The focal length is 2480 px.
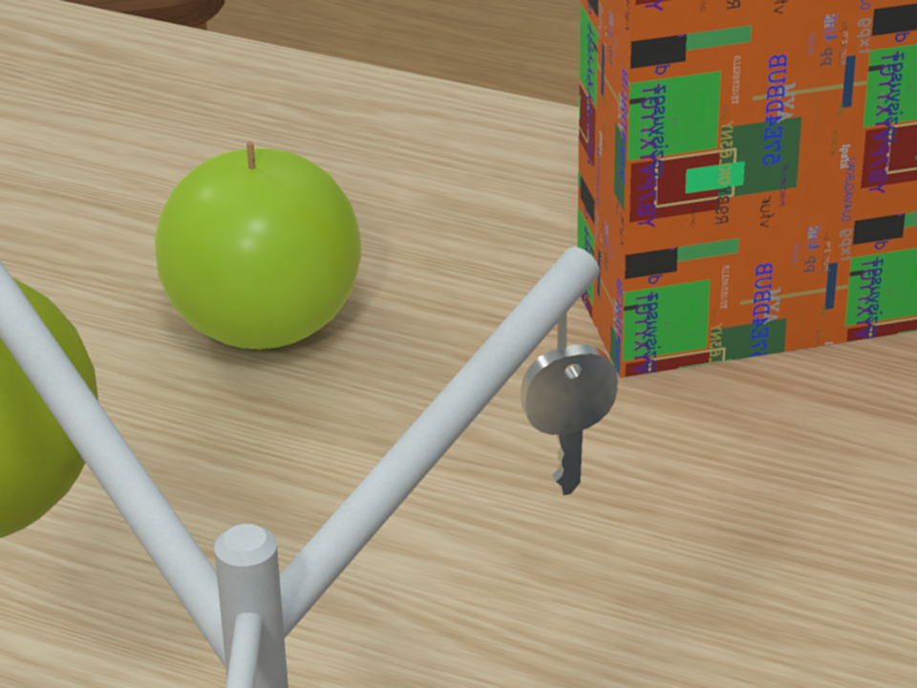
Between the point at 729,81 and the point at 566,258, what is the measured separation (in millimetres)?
285

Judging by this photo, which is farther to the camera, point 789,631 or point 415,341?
point 415,341

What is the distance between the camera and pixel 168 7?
5.294ft

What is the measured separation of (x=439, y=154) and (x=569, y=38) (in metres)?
1.504

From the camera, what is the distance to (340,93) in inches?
41.54

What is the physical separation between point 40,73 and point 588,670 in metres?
0.435

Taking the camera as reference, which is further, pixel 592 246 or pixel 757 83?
pixel 592 246

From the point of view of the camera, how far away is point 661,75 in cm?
81.8

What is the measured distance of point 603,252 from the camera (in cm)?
88.4

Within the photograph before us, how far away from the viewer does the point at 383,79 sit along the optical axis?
3.489 feet

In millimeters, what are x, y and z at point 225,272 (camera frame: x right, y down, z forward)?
(-81, -25, 864)

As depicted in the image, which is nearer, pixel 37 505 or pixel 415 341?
pixel 37 505

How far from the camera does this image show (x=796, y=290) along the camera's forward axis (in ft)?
2.898

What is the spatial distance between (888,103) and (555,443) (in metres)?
0.163

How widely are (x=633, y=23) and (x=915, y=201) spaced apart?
0.446ft

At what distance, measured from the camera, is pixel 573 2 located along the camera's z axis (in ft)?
8.388

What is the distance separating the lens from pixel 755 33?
0.817 m

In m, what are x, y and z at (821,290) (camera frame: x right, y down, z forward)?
(0.129, -0.019, 0.886)

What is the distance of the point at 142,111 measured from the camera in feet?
3.431

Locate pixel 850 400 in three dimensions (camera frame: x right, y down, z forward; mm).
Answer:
(138, 20, 876)

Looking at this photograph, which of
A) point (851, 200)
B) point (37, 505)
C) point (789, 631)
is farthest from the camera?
point (851, 200)

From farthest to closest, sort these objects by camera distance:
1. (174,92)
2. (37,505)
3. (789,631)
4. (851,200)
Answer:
(174,92)
(851,200)
(789,631)
(37,505)

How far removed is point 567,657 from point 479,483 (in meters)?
0.090
